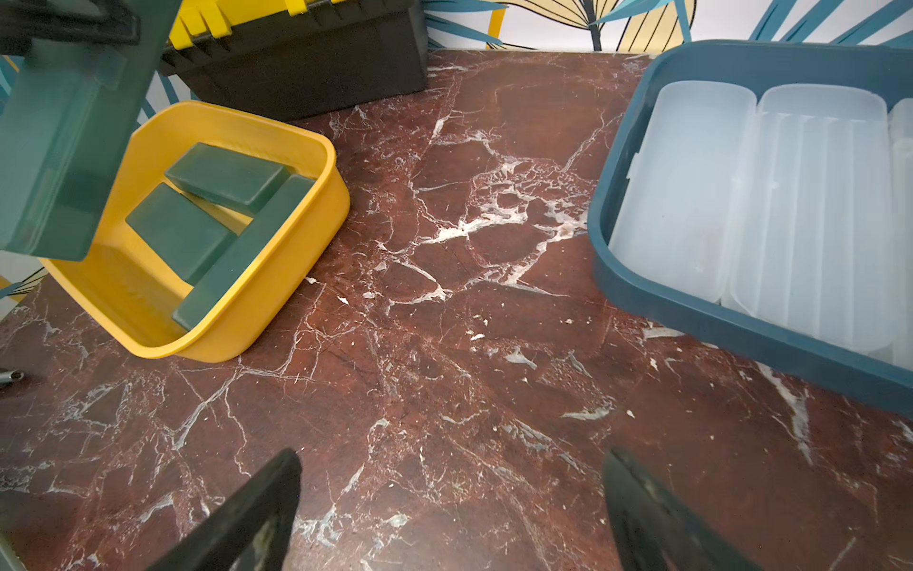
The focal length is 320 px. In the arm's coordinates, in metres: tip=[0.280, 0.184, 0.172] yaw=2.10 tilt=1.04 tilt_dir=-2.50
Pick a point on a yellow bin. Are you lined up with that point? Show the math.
Yellow bin: at (249, 307)
Going straight down, the gripper lands at: (492, 484)
Gap right in the image ≈ -0.204 m
Gap up in the image ≈ 0.125 m
Image right, in the arm's axes = (cos(yaw), sin(yaw)) = (cos(2.10), sin(2.10)) = (-0.505, 0.863)
Image up, in the arm's axes = (-sin(yaw), cos(yaw)) = (-0.863, -0.505)
Move = gap right × image right + gap up × image up = -0.204 × (-0.505, 0.863) + 0.125 × (-0.863, -0.505) = (-0.005, -0.239) m
New position = tip + move = (0.280, 0.184) + (-0.005, -0.239) = (0.275, -0.055) m
Length of the move = √((-0.005)² + (-0.239)²) = 0.239 m
Lined up (within 0.02 m)? 0.239 ≥ 0.02, so no
